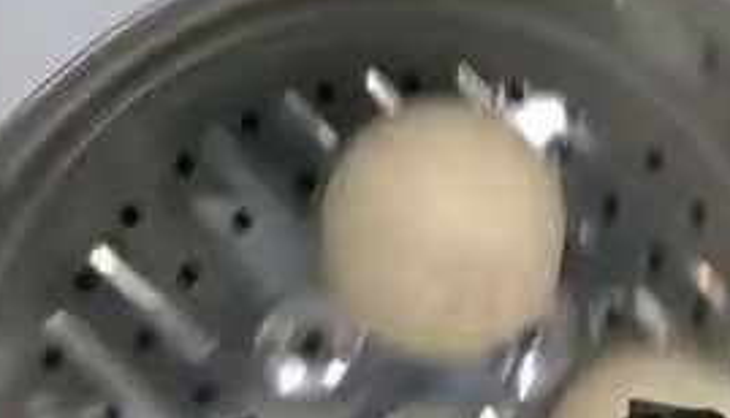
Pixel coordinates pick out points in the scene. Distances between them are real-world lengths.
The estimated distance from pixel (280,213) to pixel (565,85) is 0.102 metres.
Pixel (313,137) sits 0.276 metres from the camera.
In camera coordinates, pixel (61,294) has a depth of 0.264 metres.
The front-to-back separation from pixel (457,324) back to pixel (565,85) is 0.044 metres.
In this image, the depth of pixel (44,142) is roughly 0.207 metres.
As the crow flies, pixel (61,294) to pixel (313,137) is 0.088 metres.
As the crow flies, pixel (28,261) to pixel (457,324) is 0.123 metres.
